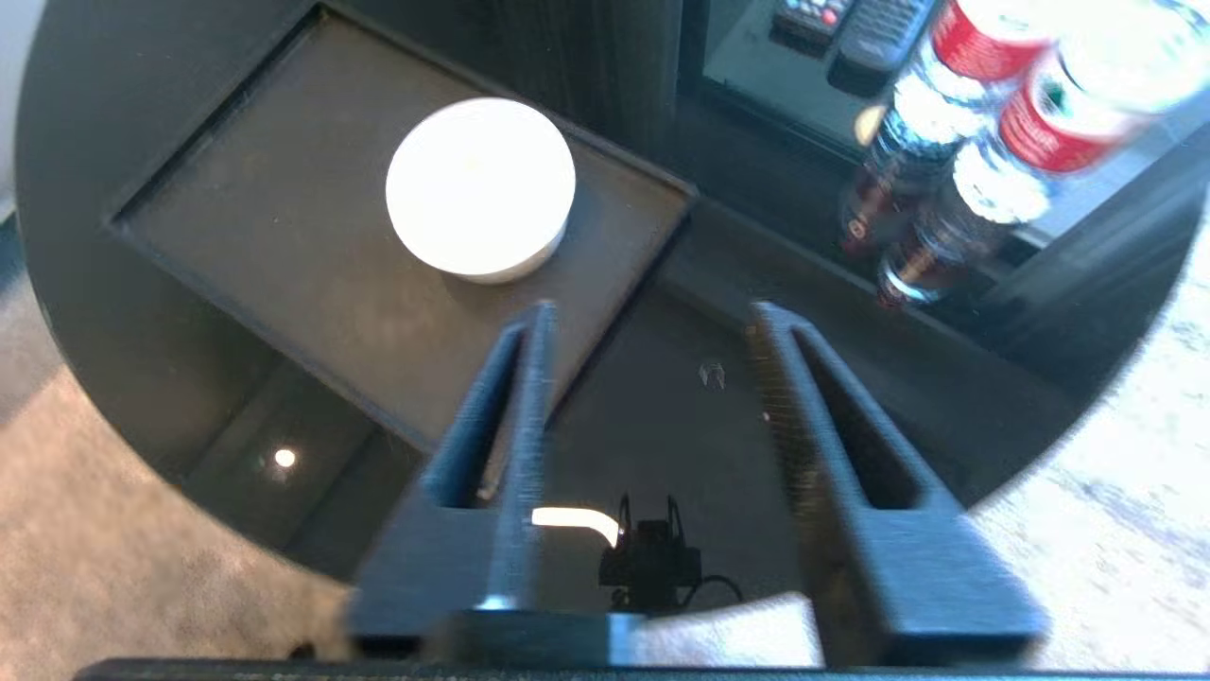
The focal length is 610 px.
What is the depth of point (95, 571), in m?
0.803
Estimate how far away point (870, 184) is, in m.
0.427
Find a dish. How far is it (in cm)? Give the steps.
Location: (481, 190)
Edge pixels: (394, 153), (566, 220)
Size in the image = √((566 − 394)² + (220 − 153)²) = 185 px
Actual size ≈ 12.4 cm
Depth = focal length × actual size / size in the image = 610 × 12.4 / 185 = 40.9 cm
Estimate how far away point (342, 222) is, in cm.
44.1
